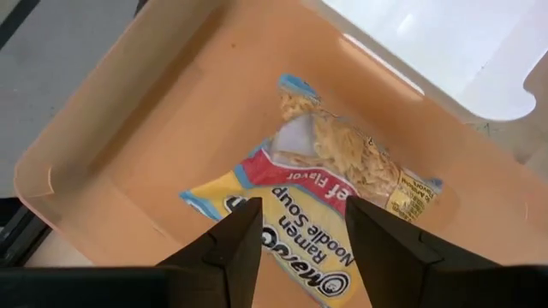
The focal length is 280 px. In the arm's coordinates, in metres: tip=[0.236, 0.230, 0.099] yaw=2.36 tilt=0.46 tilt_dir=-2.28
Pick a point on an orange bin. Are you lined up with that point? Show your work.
Orange bin: pixel (128, 146)
Going straight down, the gripper lands at: (297, 198)
Error right in the picture ≈ -0.131 m
Error up in the picture ≈ 0.039 m
Picture right, in the arm's axes = (cos(yaw), sin(yaw)) = (cos(2.36), sin(2.36)) = (-0.710, 0.704)
Picture up, in the arm's axes = (-sin(yaw), cos(yaw)) = (-0.704, -0.710)
Move = error right * picture right + error up * picture up = -0.131 * (-0.710, 0.704) + 0.039 * (-0.704, -0.710) = (0.066, -0.120) m
Target = tip + move = (0.236, 0.230) + (0.066, -0.120) = (0.302, 0.110) m
Length of the move = sqrt(0.066^2 + (-0.120)^2) = 0.137 m
Lined up (within 0.02 m)? 0.137 >= 0.02, so no
